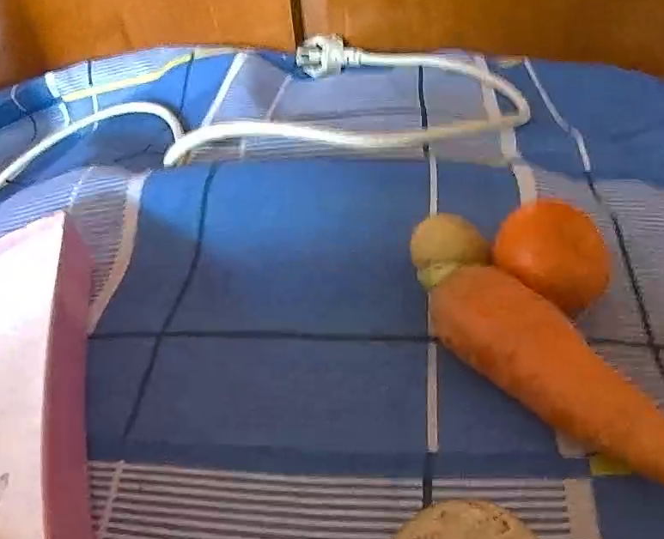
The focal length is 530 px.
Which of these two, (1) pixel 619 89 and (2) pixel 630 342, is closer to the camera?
(2) pixel 630 342

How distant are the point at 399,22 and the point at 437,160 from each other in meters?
0.19

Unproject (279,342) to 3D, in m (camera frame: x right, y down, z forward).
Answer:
(-0.017, 0.023, 0.174)

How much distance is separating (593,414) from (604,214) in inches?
4.61

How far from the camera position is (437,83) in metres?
0.30

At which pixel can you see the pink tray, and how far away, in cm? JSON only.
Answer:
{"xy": [67, 414], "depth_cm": 14.3}

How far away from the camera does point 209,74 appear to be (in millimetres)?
350

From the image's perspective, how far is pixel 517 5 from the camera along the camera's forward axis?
13.27 inches

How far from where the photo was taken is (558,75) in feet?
1.06

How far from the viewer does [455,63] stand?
0.32 metres

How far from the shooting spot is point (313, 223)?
0.21 metres

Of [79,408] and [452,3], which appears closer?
[79,408]

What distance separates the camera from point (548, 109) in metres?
0.28

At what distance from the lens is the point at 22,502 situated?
13.5 centimetres

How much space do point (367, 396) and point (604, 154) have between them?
187 mm

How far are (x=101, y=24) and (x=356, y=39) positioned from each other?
205 millimetres

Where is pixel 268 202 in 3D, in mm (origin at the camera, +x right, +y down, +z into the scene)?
(-27, -28, 220)

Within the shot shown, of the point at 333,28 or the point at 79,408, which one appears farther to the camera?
the point at 333,28
